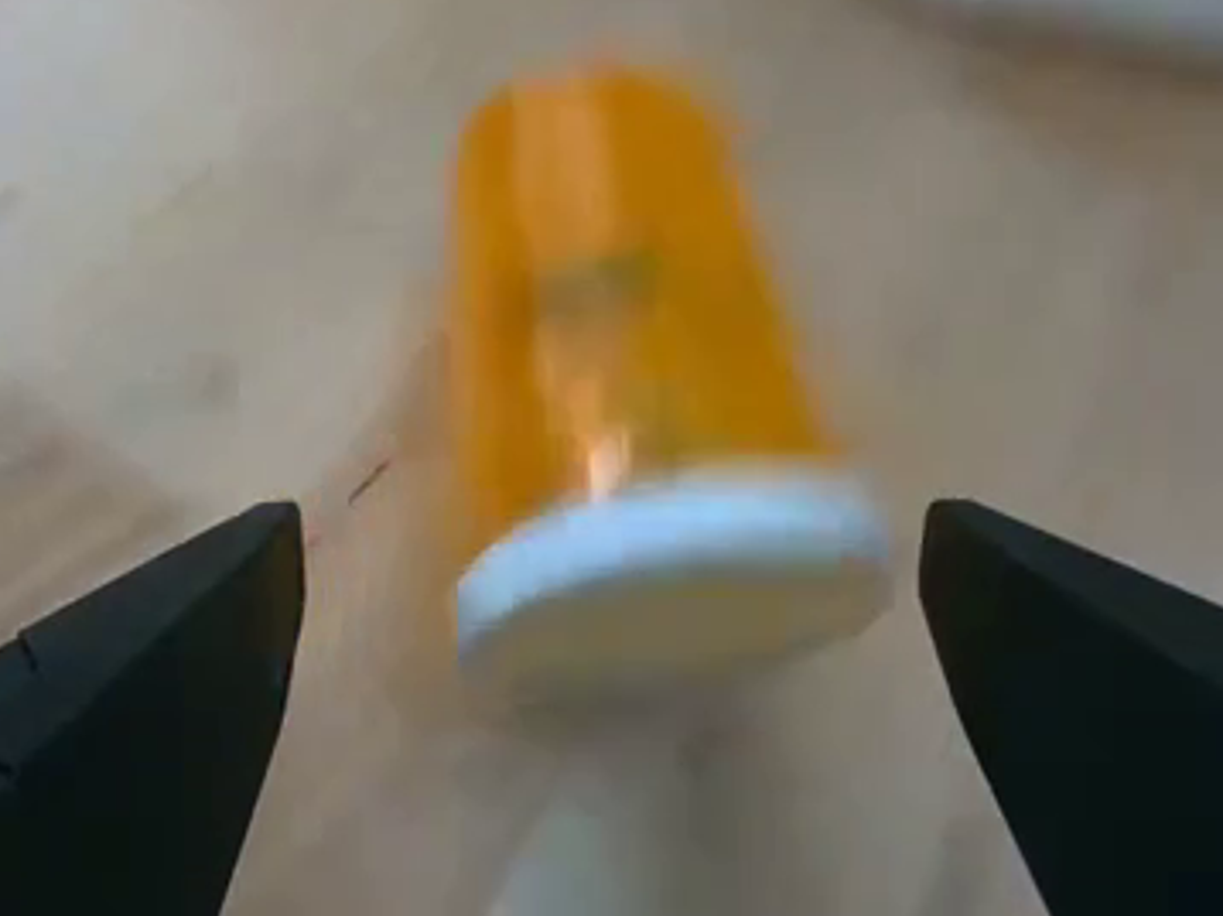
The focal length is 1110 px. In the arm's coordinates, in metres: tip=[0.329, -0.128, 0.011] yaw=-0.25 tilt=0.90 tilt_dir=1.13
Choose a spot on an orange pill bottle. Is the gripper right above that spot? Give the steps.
Orange pill bottle: at (667, 514)
Going straight down, the gripper lands at: (624, 541)
Offset right in the image ≈ 0.000 m
Offset up in the image ≈ -0.002 m
Image right, in the arm's axes = (cos(yaw), sin(yaw)) = (cos(-0.25), sin(-0.25)) = (0.969, -0.247)
Image up, in the arm's axes = (-sin(yaw), cos(yaw)) = (0.247, 0.969)
Move = offset right * image right + offset up * image up = 0.000 * (0.969, -0.247) + (-0.002) * (0.247, 0.969) = (0.000, -0.002) m
Goal = tip + move = (0.329, -0.128) + (0.000, -0.002) = (0.329, -0.130) m
Length of the move = sqrt(0.000^2 + (-0.002)^2) = 0.002 m
Lined up (within 0.02 m)? 0.002 < 0.02, so yes
